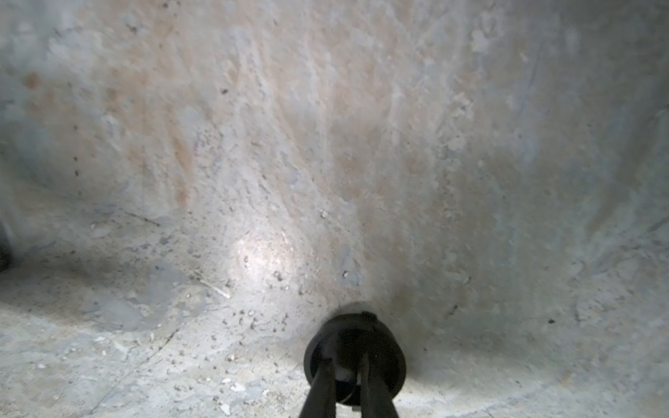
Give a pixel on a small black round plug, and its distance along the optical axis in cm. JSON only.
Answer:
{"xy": [355, 353], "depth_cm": 9.4}

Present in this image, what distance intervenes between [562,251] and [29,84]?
180mm

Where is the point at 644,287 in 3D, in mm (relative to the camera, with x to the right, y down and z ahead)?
(107, 25, 90)

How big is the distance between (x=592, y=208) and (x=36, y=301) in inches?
8.08

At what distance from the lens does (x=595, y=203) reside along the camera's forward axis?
0.085m

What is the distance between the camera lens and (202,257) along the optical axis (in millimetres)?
100

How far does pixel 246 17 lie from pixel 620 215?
128mm

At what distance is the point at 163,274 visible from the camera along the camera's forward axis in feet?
0.338

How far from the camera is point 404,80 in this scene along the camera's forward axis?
81 mm

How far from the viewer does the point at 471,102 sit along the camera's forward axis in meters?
0.081

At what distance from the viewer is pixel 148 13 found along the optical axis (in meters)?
0.082

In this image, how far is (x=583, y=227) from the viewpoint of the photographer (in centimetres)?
8.7

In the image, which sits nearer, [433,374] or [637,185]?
[637,185]

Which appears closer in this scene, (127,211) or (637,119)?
(637,119)

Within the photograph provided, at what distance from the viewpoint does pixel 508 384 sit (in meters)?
0.103

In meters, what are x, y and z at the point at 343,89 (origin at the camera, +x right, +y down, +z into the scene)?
(0.003, -0.033, 0.083)

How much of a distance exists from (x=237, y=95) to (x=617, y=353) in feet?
0.518
